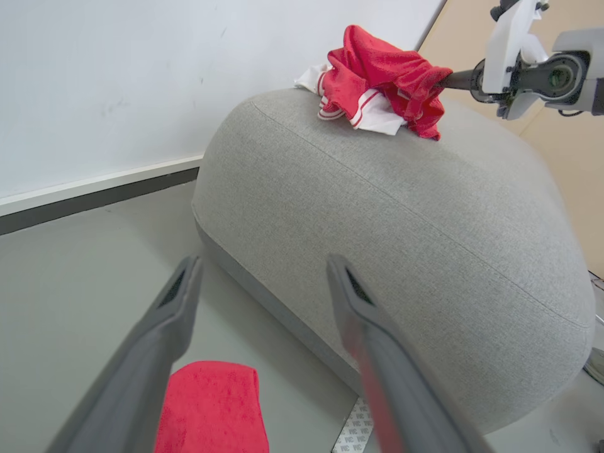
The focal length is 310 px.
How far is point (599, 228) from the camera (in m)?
1.196
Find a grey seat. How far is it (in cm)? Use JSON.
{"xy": [437, 211], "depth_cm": 35.0}
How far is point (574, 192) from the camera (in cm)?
120.7
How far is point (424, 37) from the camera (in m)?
1.310
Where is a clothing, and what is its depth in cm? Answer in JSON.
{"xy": [211, 420], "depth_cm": 25.1}
